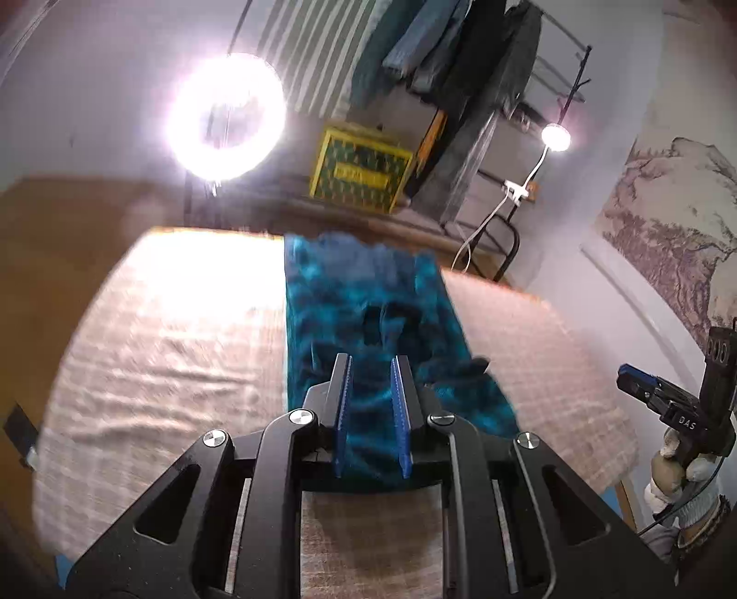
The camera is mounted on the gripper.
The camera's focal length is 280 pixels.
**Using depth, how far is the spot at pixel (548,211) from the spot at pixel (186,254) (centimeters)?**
187.3 cm.

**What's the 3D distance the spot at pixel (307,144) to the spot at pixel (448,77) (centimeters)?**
61.2 cm.

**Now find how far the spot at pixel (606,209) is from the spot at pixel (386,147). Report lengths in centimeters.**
120.3 cm.

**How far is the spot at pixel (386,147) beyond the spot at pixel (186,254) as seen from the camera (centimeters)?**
48.8 cm.

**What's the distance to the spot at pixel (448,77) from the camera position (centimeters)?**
69.8 cm.

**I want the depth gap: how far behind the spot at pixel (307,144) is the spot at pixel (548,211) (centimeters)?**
47.2 cm.

